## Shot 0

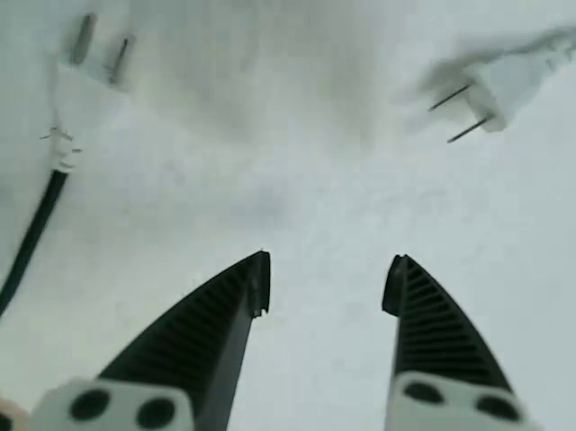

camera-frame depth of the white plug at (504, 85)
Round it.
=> 14 centimetres.
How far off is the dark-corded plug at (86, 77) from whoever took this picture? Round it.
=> 14 centimetres.
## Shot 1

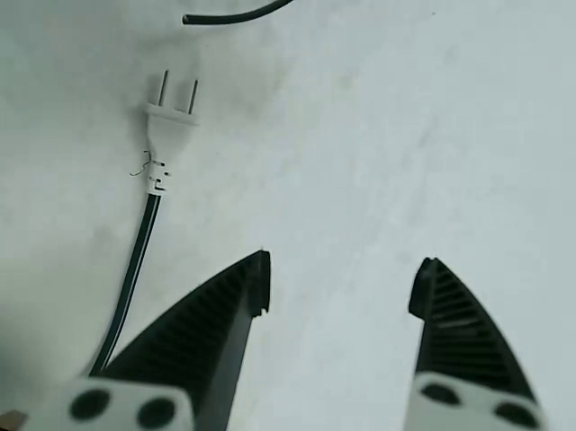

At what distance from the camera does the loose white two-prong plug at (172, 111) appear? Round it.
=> 18 centimetres.
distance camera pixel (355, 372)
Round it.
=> 22 centimetres.
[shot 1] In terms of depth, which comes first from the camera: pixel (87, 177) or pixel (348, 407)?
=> Pixel (87, 177).
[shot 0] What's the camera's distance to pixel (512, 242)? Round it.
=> 17 centimetres.
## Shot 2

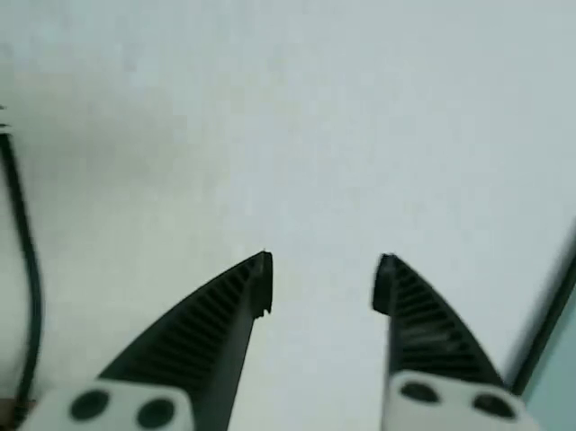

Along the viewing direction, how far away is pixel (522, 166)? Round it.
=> 27 centimetres.
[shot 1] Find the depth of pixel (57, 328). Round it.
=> 19 centimetres.
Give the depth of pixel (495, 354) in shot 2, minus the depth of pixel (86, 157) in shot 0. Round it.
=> 17 centimetres.
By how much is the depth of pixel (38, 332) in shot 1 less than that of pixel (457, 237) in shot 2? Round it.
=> 8 centimetres.
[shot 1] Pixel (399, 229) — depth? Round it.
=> 22 centimetres.
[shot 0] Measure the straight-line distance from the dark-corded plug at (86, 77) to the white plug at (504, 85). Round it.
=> 15 centimetres.
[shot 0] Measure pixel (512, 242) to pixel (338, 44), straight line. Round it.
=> 11 centimetres.
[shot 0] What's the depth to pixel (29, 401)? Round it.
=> 20 centimetres.
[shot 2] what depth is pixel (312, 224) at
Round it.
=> 23 centimetres.
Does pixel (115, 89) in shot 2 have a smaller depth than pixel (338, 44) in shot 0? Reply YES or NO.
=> NO.
